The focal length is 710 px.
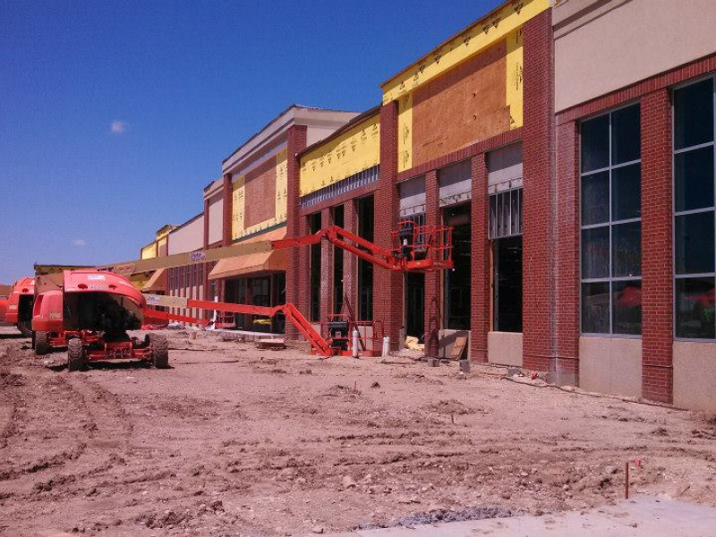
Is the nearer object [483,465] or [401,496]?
[401,496]

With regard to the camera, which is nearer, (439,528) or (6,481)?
(439,528)

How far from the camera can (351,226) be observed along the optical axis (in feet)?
94.0

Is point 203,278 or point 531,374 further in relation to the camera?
point 203,278

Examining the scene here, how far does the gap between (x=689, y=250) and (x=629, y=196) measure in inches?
80.4

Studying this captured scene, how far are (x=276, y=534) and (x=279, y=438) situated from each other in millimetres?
4231

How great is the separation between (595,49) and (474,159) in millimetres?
5361

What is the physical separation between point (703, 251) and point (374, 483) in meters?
8.80

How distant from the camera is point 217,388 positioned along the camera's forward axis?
52.2ft

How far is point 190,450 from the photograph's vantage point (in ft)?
29.9

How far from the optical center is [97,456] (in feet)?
28.6

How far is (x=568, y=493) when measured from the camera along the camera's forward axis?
7.22 m

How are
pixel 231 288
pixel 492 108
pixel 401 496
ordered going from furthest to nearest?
1. pixel 231 288
2. pixel 492 108
3. pixel 401 496

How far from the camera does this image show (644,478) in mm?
7855

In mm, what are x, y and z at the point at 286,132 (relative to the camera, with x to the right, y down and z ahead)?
(-3591, -6888, 35875)

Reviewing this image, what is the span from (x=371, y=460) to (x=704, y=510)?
3.65 metres

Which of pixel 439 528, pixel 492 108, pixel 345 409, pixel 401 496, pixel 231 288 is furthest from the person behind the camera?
pixel 231 288

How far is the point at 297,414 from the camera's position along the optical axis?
12.2 m

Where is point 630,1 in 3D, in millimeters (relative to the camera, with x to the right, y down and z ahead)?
(5751, -5637, 15000)

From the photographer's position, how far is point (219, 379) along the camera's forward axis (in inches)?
706

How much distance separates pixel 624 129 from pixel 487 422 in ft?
25.2

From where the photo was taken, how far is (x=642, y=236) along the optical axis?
14.3 metres

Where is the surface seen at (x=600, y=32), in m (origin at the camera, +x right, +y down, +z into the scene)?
(5.42, -5.26, 15.85)
